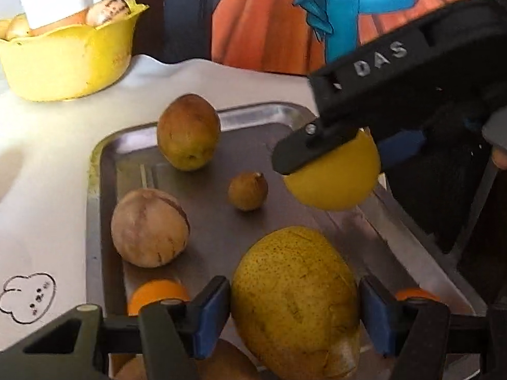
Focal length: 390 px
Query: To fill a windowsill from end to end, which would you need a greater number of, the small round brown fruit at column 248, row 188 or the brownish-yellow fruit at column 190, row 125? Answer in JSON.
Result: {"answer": "the small round brown fruit"}
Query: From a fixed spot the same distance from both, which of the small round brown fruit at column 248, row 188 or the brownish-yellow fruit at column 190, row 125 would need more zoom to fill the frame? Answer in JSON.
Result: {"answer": "the small round brown fruit"}
